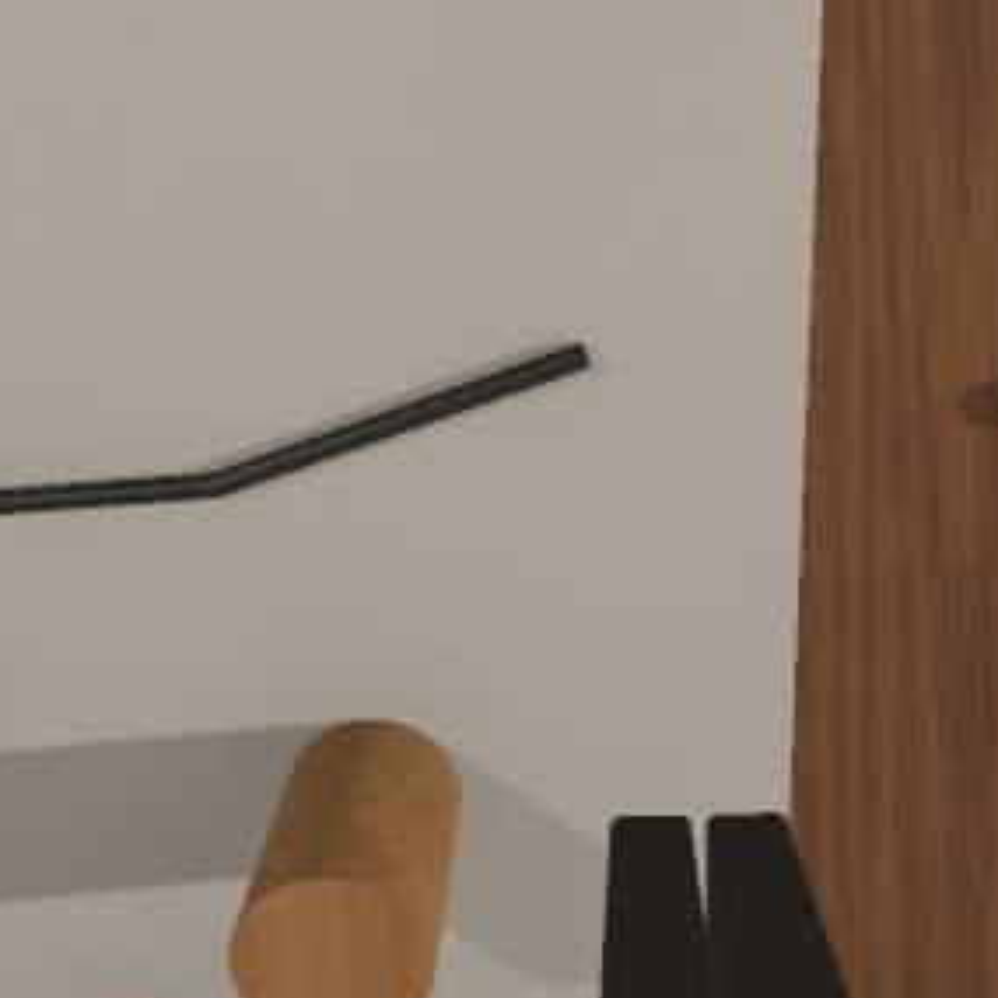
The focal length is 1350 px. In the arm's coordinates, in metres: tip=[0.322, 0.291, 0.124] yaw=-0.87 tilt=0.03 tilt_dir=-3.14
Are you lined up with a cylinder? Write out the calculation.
Cylinder: pixel (351, 887)
Going straight down, the gripper lands at: (648, 456)
Offset right in the image: about -0.036 m
Offset up in the image: about -0.039 m
Image right, in the arm's axes = (cos(yaw), sin(yaw)) = (cos(-0.87), sin(-0.87)) = (0.645, -0.764)
Image up, in the arm's axes = (-sin(yaw), cos(yaw)) = (0.764, 0.645)
Move = offset right * image right + offset up * image up = -0.036 * (0.645, -0.764) + (-0.039) * (0.764, 0.645) = (-0.053, 0.002) m
Goal = tip + move = (0.322, 0.291) + (-0.053, 0.002) = (0.269, 0.293) m
Length of the move = sqrt((-0.053)^2 + 0.002^2) = 0.053 m
Lined up (within 0.02 m)? 0.053 >= 0.02, so no
